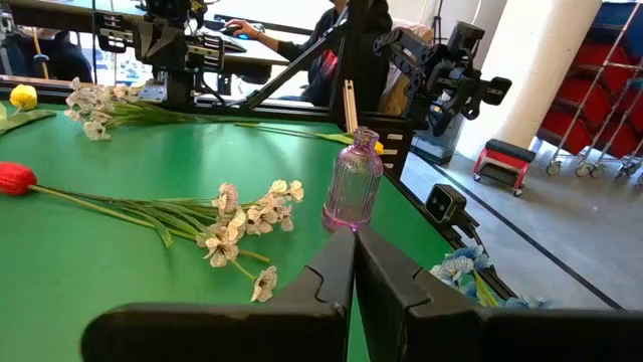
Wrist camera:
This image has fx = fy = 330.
If you traced a finger across the picture starting from its left side, would it hit the red flower at x=16, y=174 after the blossom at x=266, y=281?
=> No.
Sweeping your gaze down the frame from its upper edge, which would you notice first, the blossom or the red flower at x=16, y=174?
=> The red flower.
Should the camera pan left to bring the red flower at x=16, y=174 to the centre of the shot?
=> Yes.
If a left-to-right scan line sweeps across the photo, does it pass the gripper before or after the blossom?
=> After.
